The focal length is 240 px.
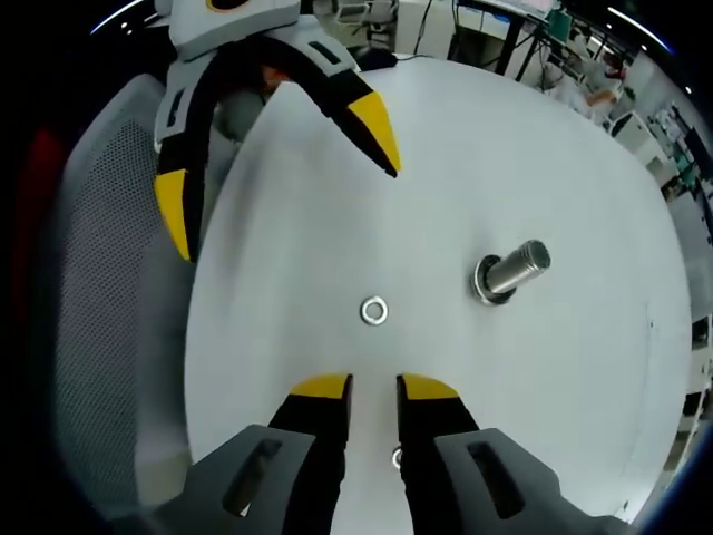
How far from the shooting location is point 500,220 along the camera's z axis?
0.588 feet

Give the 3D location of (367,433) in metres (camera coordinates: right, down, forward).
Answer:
(0.001, 0.107, 0.132)

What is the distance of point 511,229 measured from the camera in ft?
0.580

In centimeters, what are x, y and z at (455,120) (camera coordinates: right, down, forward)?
(10.5, -17.7, 22.0)

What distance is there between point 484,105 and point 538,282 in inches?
9.99

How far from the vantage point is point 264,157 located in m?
0.202

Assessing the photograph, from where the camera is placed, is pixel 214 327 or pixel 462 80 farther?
pixel 462 80

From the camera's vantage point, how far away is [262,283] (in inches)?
6.45

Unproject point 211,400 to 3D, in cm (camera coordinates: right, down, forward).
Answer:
(-12.0, 10.0, 13.6)

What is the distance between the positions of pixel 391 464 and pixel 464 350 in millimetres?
97

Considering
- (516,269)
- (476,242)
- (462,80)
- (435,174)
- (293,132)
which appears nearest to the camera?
(516,269)

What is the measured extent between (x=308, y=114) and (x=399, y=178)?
143 millimetres

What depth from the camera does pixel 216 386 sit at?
140mm

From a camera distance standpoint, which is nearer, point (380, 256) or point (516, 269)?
point (516, 269)

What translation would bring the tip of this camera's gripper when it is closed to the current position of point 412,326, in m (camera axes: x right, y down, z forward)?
(0.028, -0.026, 0.029)

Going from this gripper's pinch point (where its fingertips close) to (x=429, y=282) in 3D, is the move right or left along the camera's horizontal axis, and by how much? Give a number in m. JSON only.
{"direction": "right", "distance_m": 0.042}

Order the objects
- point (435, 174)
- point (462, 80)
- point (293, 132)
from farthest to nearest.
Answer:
1. point (462, 80)
2. point (293, 132)
3. point (435, 174)

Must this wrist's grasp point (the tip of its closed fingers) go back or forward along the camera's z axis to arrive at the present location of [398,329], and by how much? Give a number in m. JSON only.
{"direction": "forward", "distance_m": 0.028}

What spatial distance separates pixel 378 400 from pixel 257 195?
0.627 feet

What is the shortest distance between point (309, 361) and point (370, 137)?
0.465 feet

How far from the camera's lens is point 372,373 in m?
0.145

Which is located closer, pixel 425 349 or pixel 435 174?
pixel 425 349

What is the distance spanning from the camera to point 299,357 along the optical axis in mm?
148

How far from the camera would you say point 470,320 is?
0.155 meters

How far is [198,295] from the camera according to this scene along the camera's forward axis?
0.527 feet

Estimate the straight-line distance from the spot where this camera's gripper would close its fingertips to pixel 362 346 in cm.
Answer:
2.9

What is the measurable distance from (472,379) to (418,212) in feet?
0.437
